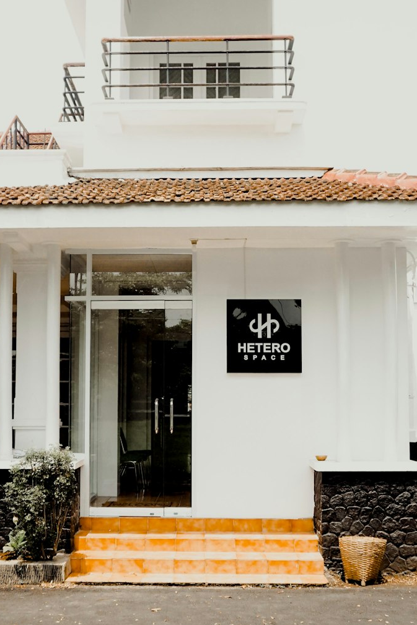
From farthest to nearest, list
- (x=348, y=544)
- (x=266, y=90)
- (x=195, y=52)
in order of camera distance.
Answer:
(x=266, y=90), (x=195, y=52), (x=348, y=544)

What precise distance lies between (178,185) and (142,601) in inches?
190

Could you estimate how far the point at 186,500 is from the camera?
939 centimetres

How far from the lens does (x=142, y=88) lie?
13606 mm

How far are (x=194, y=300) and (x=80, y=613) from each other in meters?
3.77

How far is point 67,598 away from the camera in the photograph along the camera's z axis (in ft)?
25.4

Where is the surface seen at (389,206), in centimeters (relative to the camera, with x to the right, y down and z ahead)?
(189, -110, 836)

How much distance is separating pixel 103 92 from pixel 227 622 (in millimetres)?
8035

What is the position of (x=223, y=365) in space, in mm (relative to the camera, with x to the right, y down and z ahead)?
(181, 623, 9435)

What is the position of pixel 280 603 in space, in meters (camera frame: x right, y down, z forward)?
(0.68, 2.77, 7.69)

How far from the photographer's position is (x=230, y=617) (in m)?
7.22

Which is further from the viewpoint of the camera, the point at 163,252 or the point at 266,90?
the point at 266,90

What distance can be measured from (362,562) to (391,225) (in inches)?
137

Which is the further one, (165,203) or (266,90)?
(266,90)

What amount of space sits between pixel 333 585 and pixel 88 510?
2.90m

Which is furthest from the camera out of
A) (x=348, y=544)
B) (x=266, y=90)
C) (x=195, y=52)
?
(x=266, y=90)

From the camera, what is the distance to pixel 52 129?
500 inches

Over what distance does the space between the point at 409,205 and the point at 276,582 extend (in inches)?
164

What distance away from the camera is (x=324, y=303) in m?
9.46

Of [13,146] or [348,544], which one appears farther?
[13,146]

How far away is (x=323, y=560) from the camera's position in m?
8.66

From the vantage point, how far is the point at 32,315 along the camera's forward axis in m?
9.54

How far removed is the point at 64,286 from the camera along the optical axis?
977 cm
